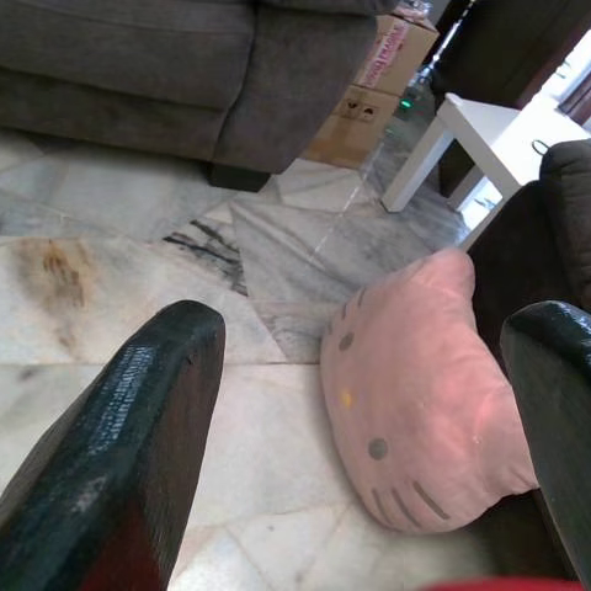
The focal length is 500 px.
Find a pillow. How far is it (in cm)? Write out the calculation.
Pixel: (421, 406)
Edge pixels: (381, 282), (458, 527)
Size in the image = sqrt((458 - 381)**2 + (527 - 282)**2) = 257 px
True size ~ 39.8 cm
Distance from the camera = focal length * true size / size in the image = 500 * 39.8 / 257 = 77.4 cm
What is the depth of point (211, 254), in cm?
99.5
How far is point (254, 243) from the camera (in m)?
1.063
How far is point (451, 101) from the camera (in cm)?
110.6
